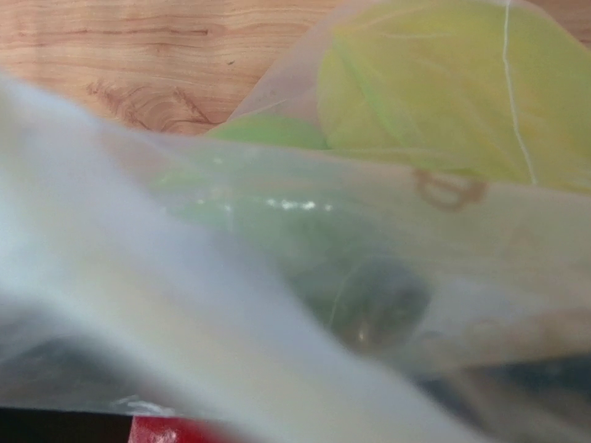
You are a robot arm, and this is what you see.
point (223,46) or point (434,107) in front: Point (434,107).
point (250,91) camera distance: 7.2 inches.
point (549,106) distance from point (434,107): 1.2 inches.
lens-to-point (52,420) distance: 2.5 inches.
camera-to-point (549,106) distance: 4.7 inches.
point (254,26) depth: 7.1 inches.
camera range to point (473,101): 5.1 inches.
